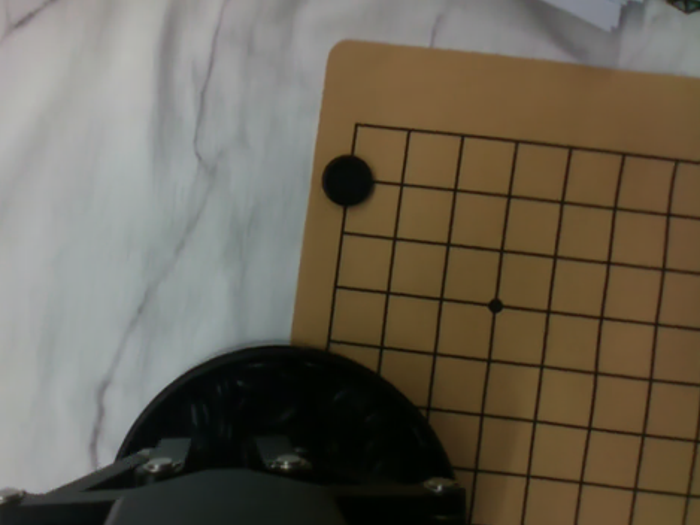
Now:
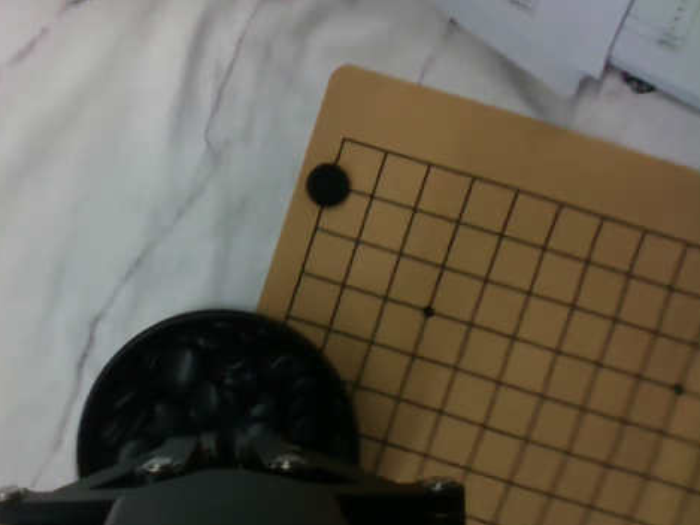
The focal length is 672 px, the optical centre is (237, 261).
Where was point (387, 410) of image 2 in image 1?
[472, 431]
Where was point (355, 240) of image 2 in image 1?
[392, 239]
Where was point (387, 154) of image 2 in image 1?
[410, 133]
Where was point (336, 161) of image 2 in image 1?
[352, 152]
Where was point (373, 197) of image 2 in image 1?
[404, 185]
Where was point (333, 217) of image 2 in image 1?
[361, 216]
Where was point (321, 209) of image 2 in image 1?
[345, 210]
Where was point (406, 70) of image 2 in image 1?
[414, 32]
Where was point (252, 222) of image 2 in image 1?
[268, 239]
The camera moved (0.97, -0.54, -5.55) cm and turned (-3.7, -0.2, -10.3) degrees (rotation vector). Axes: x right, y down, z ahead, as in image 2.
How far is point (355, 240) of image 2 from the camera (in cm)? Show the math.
In image 1: (392, 239)
Lens distortion: small
Corrected for the turn = (392, 239) rotated by (3.7, 0.2, 10.3) degrees = (400, 224)
Shift in x = 400 - 355 = 45 px
Pixels from centre = 400 - 237 = 163 px
Depth = (focal length * move right - pixels from centre * move ahead) / shift = (672 * 0.97 - 163 * (-5.55)) / 45 = (651.84 - (-904.65)) / 45 = 1556.49 / 45 = 34.6 cm
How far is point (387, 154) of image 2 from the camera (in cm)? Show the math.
In image 1: (410, 133)
Lens distortion: small
Corrected for the turn = (410, 133) rotated by (3.7, 0.2, 10.3) degrees = (439, 121)
Shift in x = 439 - 387 = 52 px
Pixels from centre = 439 - 237 = 202 px
Depth = (focal length * move right - pixels from centre * move ahead) / shift = (672 * 0.97 - 202 * (-5.55)) / 52 = (651.84 - (-1121.1)) / 52 = 1772.94 / 52 = 34.1 cm
